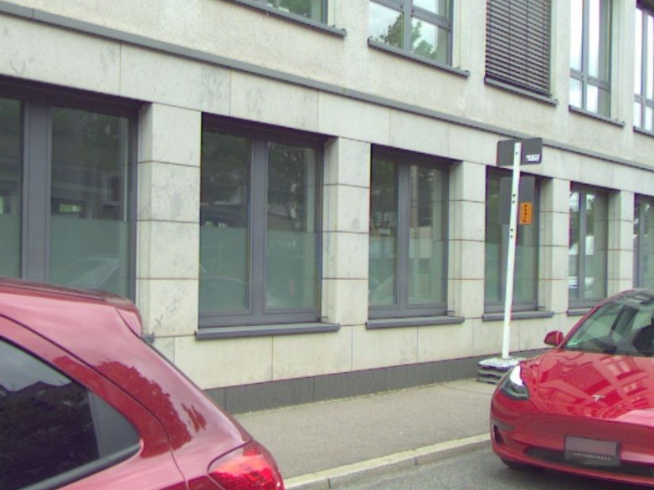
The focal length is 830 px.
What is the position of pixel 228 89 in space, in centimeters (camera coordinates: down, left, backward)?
(-142, 94, -790)

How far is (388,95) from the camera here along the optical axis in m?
9.96

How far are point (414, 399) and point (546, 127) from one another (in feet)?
18.4

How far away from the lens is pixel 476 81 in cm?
1167

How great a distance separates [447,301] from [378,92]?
3.06m

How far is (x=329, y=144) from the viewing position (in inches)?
370

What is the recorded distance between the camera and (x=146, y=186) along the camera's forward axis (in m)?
7.21

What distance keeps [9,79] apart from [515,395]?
447cm

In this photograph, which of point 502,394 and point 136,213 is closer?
point 502,394

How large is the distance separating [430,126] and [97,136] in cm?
416

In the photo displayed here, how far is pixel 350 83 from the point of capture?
31.1 feet

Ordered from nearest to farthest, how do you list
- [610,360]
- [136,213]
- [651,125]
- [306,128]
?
[610,360], [136,213], [306,128], [651,125]

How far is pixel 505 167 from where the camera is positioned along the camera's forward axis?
12.7m

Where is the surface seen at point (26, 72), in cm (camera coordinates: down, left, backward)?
(-129, 229, -611)

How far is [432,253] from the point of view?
11227 mm

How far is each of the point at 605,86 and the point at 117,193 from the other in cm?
1135

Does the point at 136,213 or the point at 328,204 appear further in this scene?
the point at 328,204

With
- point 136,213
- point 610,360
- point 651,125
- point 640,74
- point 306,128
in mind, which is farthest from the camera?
point 640,74

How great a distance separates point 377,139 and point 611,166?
21.7 ft

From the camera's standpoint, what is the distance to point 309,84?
8.87 metres

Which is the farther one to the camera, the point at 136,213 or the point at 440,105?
the point at 440,105

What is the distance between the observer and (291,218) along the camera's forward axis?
8948mm

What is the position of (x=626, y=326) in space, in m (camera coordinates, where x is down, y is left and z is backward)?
(0.73, -2.69, -8.45)
